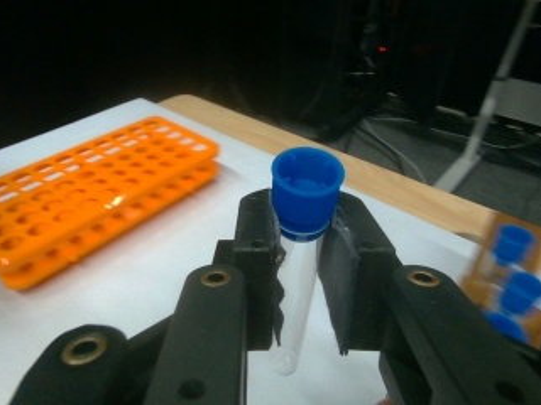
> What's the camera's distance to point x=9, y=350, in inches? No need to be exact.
about 11 inches
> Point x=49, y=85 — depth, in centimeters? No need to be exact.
about 107 centimeters
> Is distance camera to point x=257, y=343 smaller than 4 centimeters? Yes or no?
no
